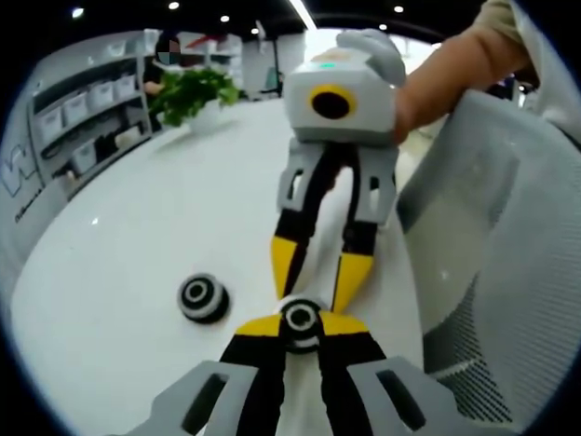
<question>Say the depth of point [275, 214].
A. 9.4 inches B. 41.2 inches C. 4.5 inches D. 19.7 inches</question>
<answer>A. 9.4 inches</answer>
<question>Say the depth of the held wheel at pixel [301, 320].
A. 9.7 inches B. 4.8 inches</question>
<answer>B. 4.8 inches</answer>
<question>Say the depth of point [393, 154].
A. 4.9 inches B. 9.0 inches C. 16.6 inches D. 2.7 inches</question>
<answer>A. 4.9 inches</answer>
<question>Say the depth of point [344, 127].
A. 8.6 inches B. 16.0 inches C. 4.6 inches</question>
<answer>C. 4.6 inches</answer>
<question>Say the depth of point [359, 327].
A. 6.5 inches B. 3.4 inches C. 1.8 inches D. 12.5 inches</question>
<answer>B. 3.4 inches</answer>
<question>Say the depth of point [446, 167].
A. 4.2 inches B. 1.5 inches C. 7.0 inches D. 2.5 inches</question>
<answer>C. 7.0 inches</answer>
